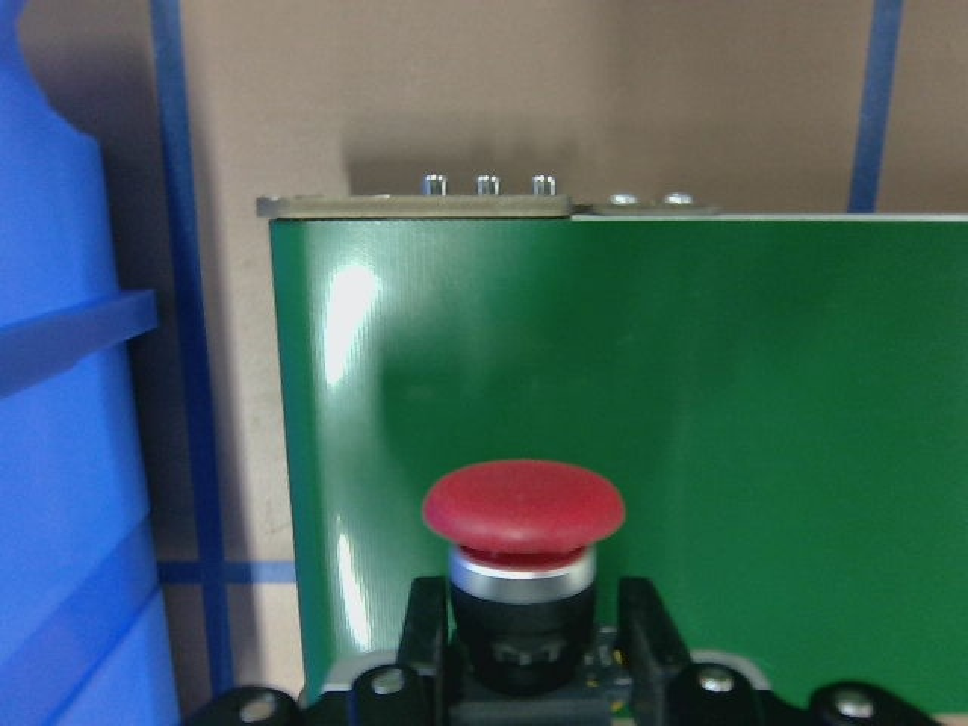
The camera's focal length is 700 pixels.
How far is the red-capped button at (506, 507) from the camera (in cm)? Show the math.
True size: about 4.2 cm
Edges: (424, 507), (623, 507)
Size in pixels = 623 - 424 = 199 px
Depth = focal length * true size / size in pixels = 700 * 4.2 / 199 = 14.8 cm
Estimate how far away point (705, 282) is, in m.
0.186
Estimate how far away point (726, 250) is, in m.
0.184
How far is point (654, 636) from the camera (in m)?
0.129
